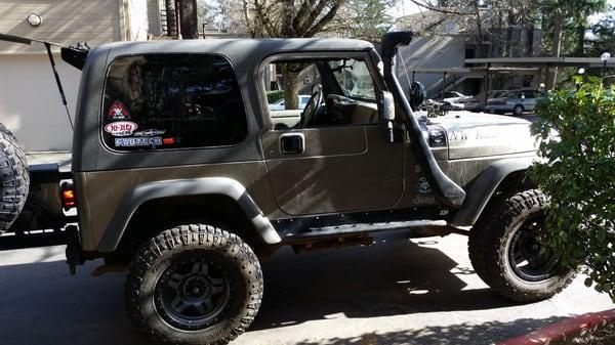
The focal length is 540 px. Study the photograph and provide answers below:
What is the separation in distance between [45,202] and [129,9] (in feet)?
36.0

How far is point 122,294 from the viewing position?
4648 millimetres

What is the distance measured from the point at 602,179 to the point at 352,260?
293 cm

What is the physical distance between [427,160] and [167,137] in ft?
5.89

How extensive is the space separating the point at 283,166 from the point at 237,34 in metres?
16.7

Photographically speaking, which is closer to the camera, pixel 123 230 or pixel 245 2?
pixel 123 230

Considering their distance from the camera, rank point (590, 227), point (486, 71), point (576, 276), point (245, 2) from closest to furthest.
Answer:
point (590, 227), point (576, 276), point (245, 2), point (486, 71)

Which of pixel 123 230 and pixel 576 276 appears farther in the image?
pixel 576 276

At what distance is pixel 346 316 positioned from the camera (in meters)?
4.13

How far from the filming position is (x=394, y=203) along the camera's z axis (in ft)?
12.8

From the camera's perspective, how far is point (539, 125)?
10.5ft

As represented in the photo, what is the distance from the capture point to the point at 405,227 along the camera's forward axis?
3.95 meters

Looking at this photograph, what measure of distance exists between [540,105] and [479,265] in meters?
1.45

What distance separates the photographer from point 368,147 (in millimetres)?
3781

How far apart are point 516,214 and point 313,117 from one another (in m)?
1.71

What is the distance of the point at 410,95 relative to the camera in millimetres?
3998

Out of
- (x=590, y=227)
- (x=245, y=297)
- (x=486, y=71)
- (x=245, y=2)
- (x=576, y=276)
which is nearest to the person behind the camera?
(x=590, y=227)

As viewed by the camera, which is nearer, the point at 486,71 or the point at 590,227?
the point at 590,227

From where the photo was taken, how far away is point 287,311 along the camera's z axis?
4270 millimetres

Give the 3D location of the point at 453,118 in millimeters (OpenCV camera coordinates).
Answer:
(1265, -471, 4641)

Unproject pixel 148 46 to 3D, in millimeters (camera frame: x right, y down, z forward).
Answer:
(-1037, -820, 3484)

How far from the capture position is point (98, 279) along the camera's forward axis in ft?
16.4

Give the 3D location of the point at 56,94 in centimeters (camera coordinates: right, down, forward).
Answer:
(-617, -192, 1319)
